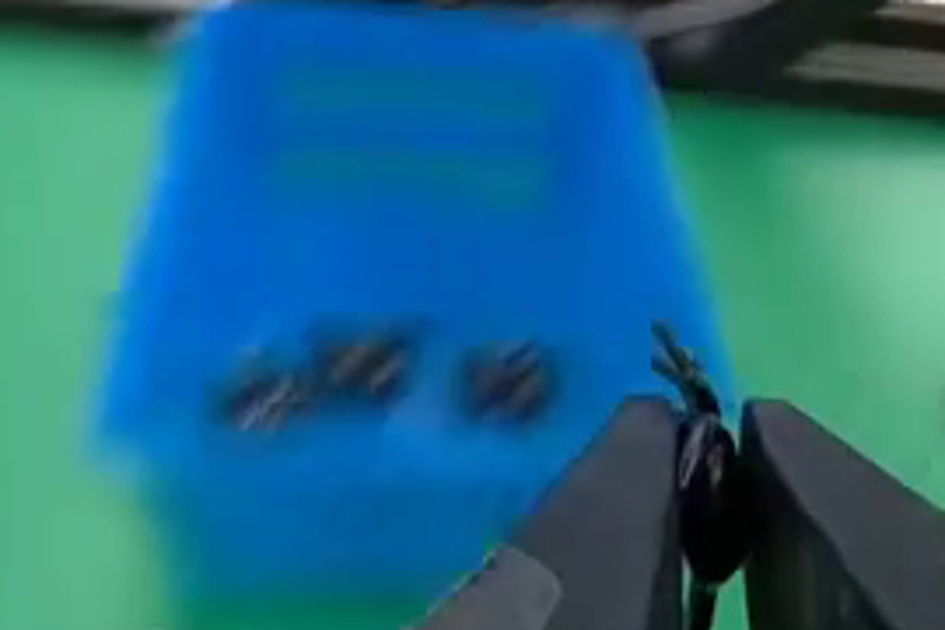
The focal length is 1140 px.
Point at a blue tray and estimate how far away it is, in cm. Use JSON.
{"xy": [411, 162], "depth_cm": 32.3}
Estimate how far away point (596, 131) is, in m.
0.305
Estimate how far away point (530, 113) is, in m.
0.315
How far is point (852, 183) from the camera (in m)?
0.387
